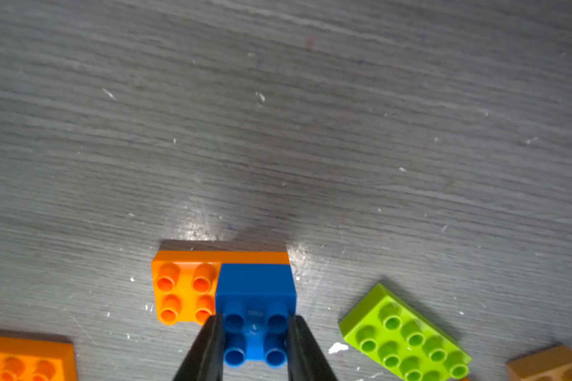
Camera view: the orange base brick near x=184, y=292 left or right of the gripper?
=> Left.
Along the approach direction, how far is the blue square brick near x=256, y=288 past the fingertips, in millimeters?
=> ~7 mm.
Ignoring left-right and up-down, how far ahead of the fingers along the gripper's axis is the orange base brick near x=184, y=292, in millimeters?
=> ~18 mm.
